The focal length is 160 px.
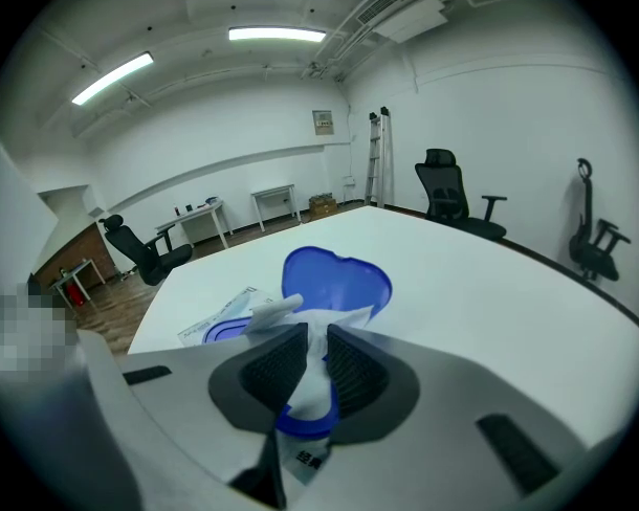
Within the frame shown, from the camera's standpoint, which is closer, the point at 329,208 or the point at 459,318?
the point at 459,318

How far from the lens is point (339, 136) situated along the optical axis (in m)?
2.893

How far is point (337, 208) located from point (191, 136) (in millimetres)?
3207

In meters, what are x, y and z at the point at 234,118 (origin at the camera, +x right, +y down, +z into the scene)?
(-1.513, -2.411, 2.044)

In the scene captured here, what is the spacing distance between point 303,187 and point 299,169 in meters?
0.399

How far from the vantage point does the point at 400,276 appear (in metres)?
0.185

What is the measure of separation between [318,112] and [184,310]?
3782mm

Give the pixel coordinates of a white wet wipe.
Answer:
(315, 378)

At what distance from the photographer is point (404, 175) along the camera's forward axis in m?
2.255

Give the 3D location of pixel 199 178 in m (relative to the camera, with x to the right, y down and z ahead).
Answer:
(-2.199, -1.395, 2.300)

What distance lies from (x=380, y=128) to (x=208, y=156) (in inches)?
118.77

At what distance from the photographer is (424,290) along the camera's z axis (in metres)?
0.158

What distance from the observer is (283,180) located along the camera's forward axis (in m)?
2.941

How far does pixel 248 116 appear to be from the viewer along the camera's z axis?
2.124 meters

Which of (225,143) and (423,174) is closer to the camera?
(423,174)

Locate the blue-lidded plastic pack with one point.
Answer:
(227, 329)

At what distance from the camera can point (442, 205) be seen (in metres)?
1.107

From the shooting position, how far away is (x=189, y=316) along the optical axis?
0.171 m

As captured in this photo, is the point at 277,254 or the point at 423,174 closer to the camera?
the point at 277,254

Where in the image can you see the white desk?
(504,298)
